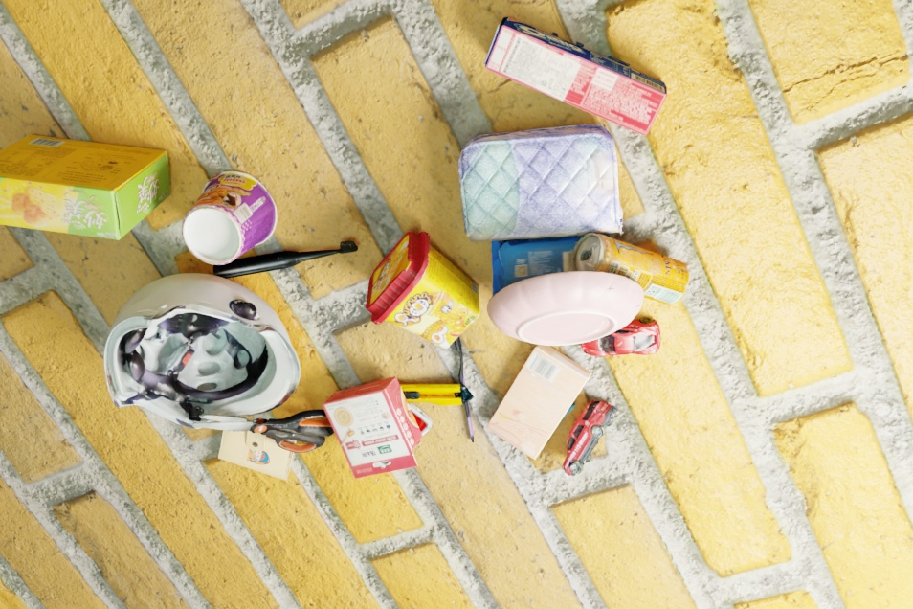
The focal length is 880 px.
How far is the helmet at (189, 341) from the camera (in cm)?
122.1
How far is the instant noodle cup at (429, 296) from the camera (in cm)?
115.7
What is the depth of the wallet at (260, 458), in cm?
137.5
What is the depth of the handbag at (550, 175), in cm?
107.4
